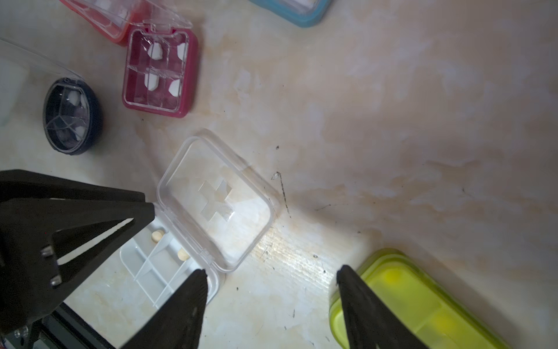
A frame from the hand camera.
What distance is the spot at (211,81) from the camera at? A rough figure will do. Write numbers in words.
One hundred seventy-three millimetres.
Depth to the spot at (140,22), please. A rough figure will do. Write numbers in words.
One hundred seventy-five millimetres.
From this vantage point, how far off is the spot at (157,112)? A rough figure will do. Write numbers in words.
One hundred seventy-three millimetres.
